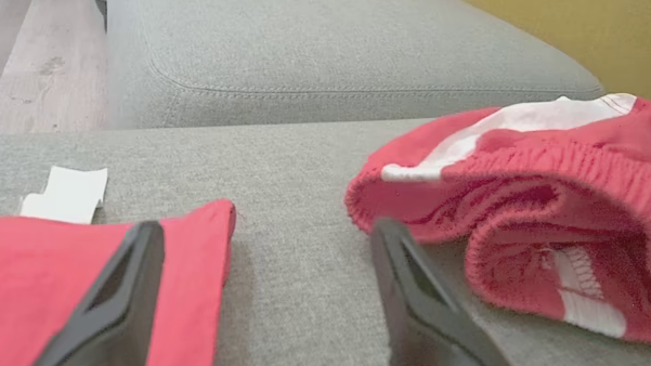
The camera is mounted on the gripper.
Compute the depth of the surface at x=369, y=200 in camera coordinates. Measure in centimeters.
around 19.2 cm
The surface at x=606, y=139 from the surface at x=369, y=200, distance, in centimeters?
around 7.8 cm
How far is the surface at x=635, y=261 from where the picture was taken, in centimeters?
around 18.6 cm
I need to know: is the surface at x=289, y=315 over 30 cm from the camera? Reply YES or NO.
NO
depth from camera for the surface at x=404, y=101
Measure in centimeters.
around 54.2 cm
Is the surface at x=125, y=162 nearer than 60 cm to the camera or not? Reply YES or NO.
YES
